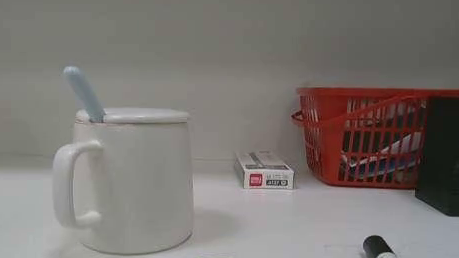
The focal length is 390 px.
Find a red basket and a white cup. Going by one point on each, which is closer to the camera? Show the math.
Red basket: pixel (364, 132), depth ≈ 43.9 cm
White cup: pixel (121, 179), depth ≈ 25.9 cm
Comparison: 25.9 < 43.9
Closer: white cup
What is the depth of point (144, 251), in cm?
27.4
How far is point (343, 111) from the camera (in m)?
0.440
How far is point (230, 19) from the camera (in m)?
0.569
